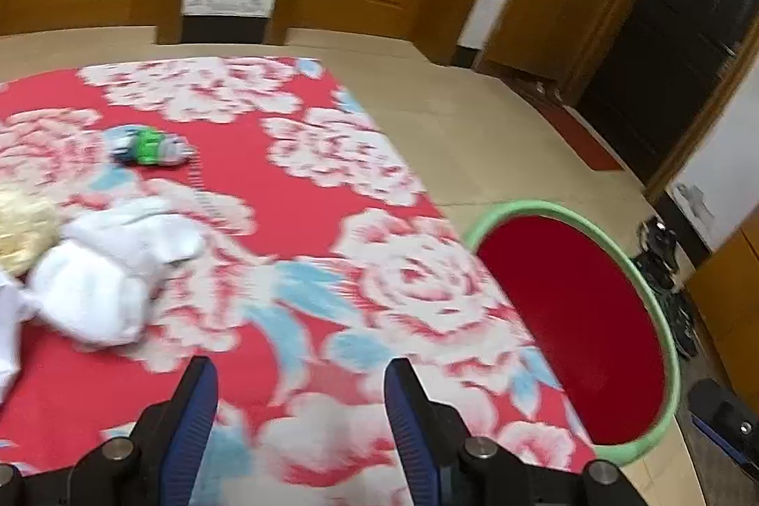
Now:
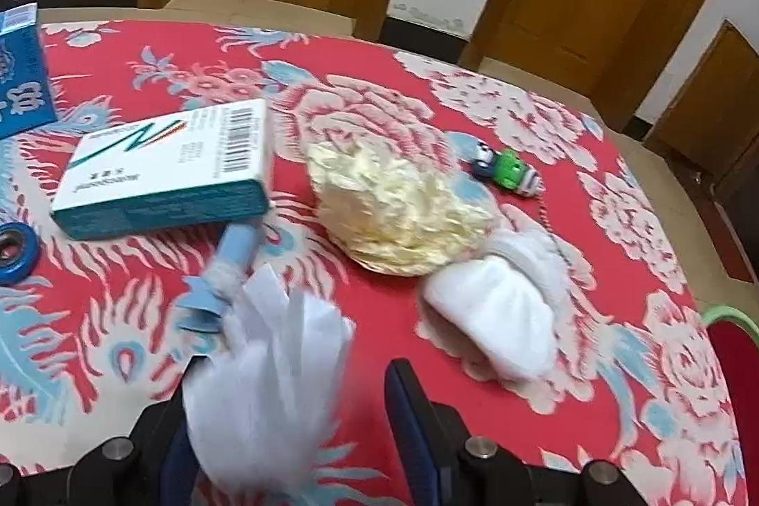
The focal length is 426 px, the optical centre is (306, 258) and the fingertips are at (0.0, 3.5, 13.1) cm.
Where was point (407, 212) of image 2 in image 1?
out of view
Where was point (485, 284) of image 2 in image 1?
[53, 268]
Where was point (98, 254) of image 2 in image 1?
out of view
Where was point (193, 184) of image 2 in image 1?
out of view
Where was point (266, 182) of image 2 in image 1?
out of view
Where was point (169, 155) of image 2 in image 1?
out of view
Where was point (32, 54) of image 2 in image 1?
out of view
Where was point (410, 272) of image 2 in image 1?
[11, 274]
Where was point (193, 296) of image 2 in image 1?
out of view
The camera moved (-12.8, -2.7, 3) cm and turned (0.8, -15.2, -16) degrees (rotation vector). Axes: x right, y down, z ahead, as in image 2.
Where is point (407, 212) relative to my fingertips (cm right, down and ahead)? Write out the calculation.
Same point in image 1: out of view, so can't triangulate
Depth ≈ 15.6 cm
Right of the camera = (x - centre x) * depth / focal length = (407 - 306) * 15.6 / 426 = 3.7 cm
Down from the camera = (y - centre y) * depth / focal length = (212 - 258) * 15.6 / 426 = -1.7 cm
Offset = (right, down, depth) - fingertips = (3.7, -1.7, 15.6) - (0.0, 3.5, 13.1) = (3.7, -5.2, 2.5) cm
If I closed now, would that point be between the fingertips? no
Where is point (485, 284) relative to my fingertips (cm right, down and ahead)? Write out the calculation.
Same point in image 1: (53, 268)
Lens distortion: too large to triangulate
Depth ≈ 15.0 cm
Right of the camera ≈ 6.7 cm
Down from the camera ≈ 1.0 cm
Offset = (right, down, depth) - fingertips = (6.7, 1.0, 15.0) - (0.0, 3.5, 13.1) = (6.7, -2.5, 1.9) cm
If I closed now, would that point be between the fingertips? no
